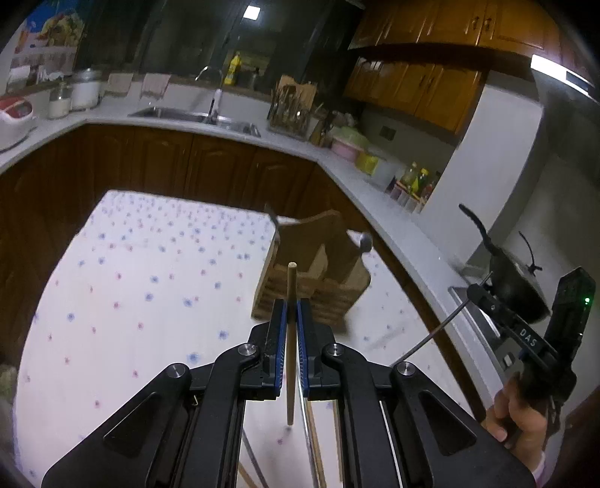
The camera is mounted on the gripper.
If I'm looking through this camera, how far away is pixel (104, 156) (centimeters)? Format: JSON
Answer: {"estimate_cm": 93.5}
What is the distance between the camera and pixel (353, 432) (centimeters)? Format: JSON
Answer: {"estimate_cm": 4.0}
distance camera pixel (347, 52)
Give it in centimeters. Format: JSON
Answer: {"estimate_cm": 141.0}
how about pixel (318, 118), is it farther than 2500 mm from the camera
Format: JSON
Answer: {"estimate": false}
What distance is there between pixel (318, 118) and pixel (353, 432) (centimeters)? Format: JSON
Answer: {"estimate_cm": 183.7}
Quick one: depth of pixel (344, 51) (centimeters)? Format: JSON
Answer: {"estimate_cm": 140.5}
